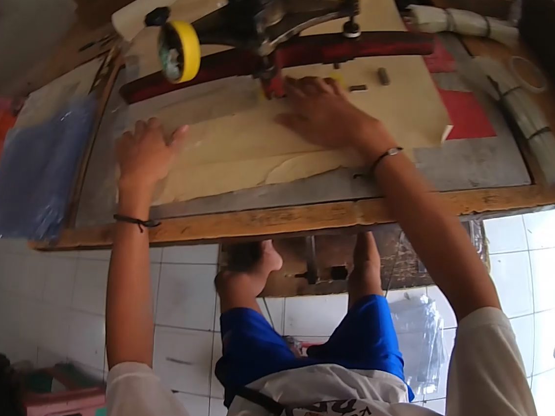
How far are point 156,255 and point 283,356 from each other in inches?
37.47

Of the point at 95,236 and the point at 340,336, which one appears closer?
the point at 95,236

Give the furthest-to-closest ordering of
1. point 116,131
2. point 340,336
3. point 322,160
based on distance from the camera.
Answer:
point 340,336 > point 116,131 > point 322,160

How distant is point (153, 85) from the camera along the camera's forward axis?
393 mm

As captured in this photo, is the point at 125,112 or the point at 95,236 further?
the point at 125,112

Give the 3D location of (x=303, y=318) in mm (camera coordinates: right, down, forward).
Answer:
(111, 440, 1144)

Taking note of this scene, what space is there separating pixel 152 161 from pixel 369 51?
1.128 ft

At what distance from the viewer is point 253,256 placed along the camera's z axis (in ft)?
3.991

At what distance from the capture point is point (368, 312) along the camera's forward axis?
618 mm

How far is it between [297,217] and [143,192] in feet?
0.665

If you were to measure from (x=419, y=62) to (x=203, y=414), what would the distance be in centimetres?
137.0

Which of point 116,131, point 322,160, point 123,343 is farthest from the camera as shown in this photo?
point 116,131

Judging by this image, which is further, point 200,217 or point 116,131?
point 116,131

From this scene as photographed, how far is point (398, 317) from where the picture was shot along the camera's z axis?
1052 millimetres

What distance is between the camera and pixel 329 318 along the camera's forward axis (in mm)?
1135

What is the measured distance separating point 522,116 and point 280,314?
1054 mm

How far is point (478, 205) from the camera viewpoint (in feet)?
1.125

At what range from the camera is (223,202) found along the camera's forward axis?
0.401m

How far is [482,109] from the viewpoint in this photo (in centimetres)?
38.3

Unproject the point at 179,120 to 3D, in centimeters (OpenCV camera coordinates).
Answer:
(-15.7, -14.5, 46.0)

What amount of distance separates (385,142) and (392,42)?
0.167 metres

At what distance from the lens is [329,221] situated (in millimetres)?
371

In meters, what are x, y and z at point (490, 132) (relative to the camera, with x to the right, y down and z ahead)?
(0.328, -0.116, 0.367)
